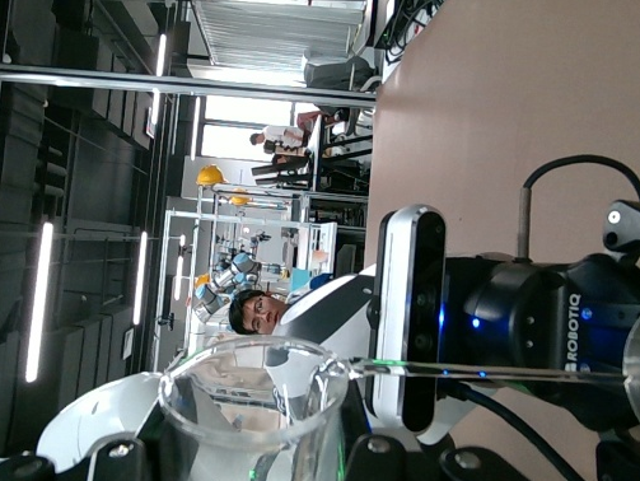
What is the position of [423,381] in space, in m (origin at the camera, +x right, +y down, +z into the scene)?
(0.060, 0.082, 0.294)

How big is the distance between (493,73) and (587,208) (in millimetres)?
294

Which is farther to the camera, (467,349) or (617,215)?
(467,349)

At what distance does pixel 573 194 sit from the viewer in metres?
0.475

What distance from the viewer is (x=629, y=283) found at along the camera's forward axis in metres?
0.261

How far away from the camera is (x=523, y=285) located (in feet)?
0.974

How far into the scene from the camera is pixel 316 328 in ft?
1.308

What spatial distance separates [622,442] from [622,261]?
91 millimetres

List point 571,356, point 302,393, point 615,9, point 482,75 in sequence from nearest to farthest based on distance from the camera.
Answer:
point 302,393 < point 571,356 < point 615,9 < point 482,75

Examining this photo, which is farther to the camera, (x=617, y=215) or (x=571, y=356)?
(x=571, y=356)

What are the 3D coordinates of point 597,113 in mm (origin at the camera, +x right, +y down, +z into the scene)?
(249, -114, 447)

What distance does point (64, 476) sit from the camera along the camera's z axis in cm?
11.1

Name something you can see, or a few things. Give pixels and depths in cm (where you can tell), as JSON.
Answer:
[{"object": "beaker", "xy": [255, 418]}, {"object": "stream", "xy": [495, 372], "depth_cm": 29.9}]

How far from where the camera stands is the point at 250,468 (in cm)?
12.6

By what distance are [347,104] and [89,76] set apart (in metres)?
0.762

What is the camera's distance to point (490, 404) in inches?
11.89

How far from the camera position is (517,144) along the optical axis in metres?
0.592

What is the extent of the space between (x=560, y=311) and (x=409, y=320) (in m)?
0.085
